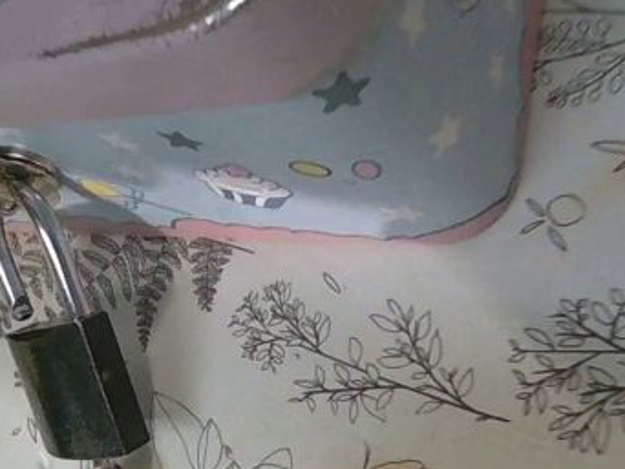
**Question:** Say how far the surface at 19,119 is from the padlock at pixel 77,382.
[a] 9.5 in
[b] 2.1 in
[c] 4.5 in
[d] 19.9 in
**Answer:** b

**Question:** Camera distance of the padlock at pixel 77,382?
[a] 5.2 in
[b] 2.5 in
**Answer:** a

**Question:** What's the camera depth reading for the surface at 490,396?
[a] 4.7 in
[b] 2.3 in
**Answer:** a

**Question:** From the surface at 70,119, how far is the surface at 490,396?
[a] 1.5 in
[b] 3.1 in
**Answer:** b

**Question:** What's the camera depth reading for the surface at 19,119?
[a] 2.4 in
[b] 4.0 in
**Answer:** b

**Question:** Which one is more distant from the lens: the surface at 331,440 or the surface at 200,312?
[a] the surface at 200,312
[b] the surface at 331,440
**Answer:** a

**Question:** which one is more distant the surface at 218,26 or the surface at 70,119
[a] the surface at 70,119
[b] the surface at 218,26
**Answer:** a

